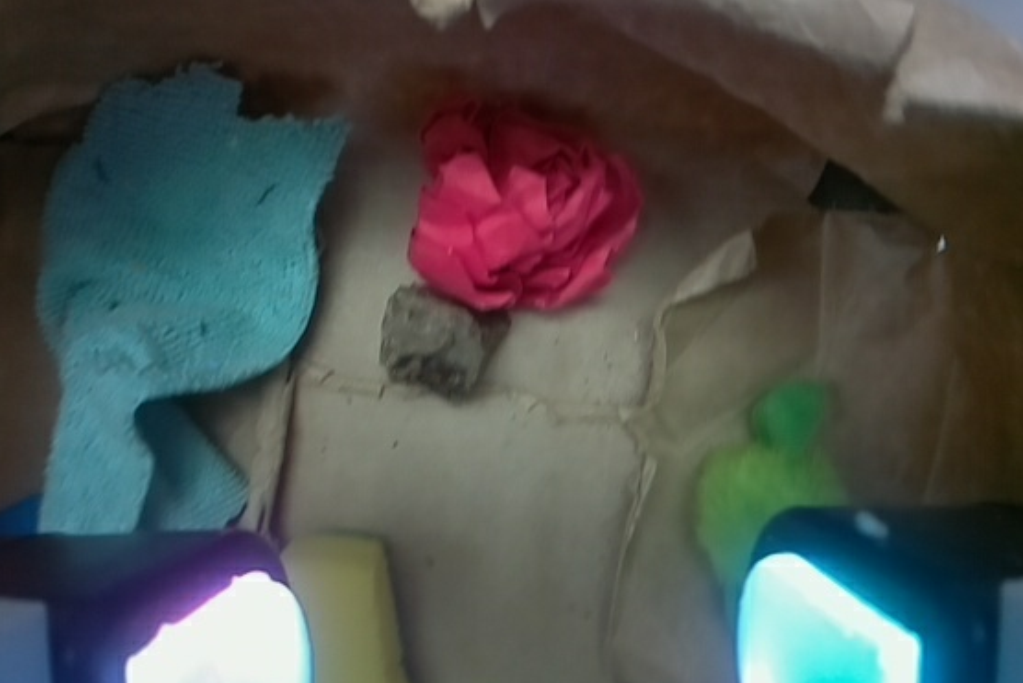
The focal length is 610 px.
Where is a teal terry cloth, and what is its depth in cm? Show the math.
Pixel: (181, 253)
Edge pixels: (40, 283), (302, 332)
Apparent size = sqrt((302 - 40)**2 + (332 - 283)**2) = 267 px
Real size ~ 7.6 cm
Distance = focal length * real size / apparent size = 610 * 7.6 / 267 = 17.4 cm
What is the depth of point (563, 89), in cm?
16.3
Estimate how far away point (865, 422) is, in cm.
17.4
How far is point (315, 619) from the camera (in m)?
0.158
